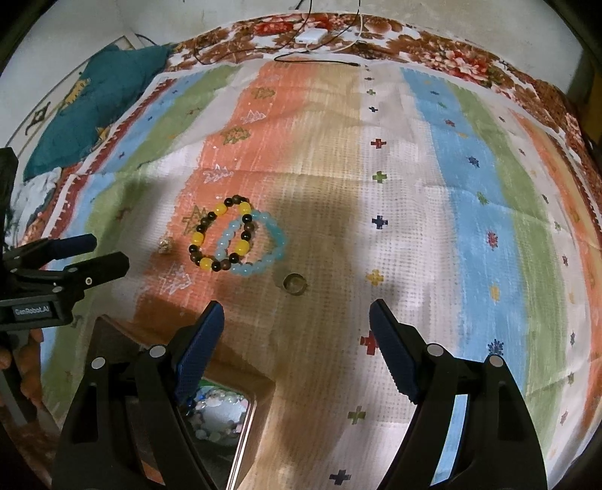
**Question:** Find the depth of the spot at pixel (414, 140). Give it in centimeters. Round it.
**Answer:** 26 cm, roughly.

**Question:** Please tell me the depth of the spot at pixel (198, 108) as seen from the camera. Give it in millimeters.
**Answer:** Roughly 355 mm.

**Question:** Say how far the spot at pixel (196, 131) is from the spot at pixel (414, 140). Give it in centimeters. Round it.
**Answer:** I'd say 33 cm.

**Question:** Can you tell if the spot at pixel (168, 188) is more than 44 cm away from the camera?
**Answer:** No

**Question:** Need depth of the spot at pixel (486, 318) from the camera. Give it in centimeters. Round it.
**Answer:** The camera is 16 cm from the spot at pixel (486, 318).

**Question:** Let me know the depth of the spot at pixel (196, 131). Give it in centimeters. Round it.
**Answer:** It's about 32 cm away.

